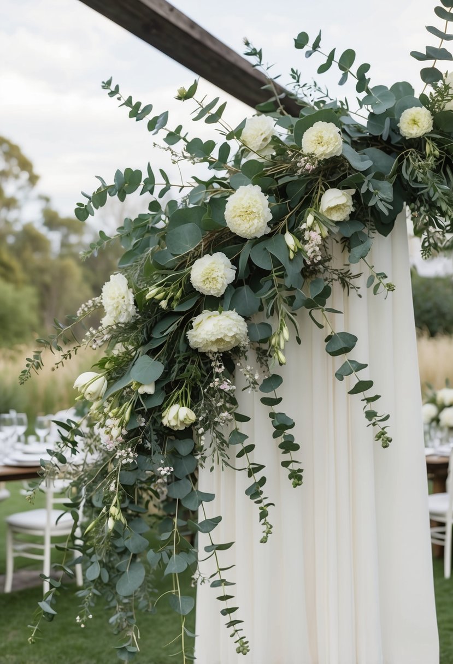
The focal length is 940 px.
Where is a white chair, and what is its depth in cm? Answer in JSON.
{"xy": [39, 528], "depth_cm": 459.6}
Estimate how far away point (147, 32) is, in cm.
347.2
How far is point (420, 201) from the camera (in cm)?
250.7
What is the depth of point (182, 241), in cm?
246.4
